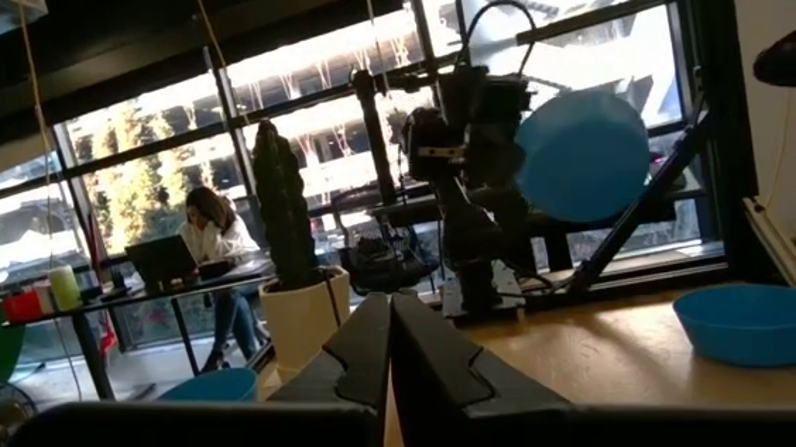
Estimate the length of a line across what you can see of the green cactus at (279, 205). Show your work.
Actual size ≈ 6.3 cm
Endpoints: (260, 209), (305, 200)
Apparent size = √((305 − 260)² + (209 − 200)²) = 46 px
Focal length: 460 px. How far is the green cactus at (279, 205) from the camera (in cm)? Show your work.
Distance = focal length × actual size / apparent size = 460 × 6.3 / 46 = 63.0 cm
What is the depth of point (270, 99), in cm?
331.8
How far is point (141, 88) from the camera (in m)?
3.34
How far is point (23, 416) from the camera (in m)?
2.22
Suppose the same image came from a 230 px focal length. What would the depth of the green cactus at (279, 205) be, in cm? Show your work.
Distance = focal length × actual size / apparent size = 230 × 6.3 / 46 = 31.5 cm
